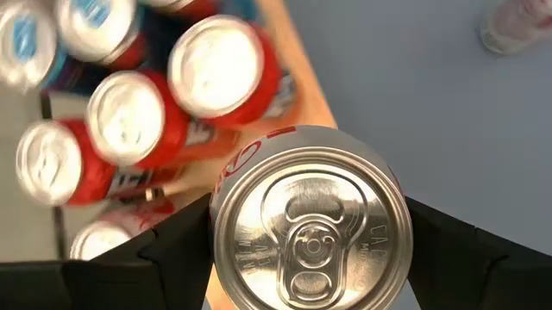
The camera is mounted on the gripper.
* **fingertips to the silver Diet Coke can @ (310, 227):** 2 cm
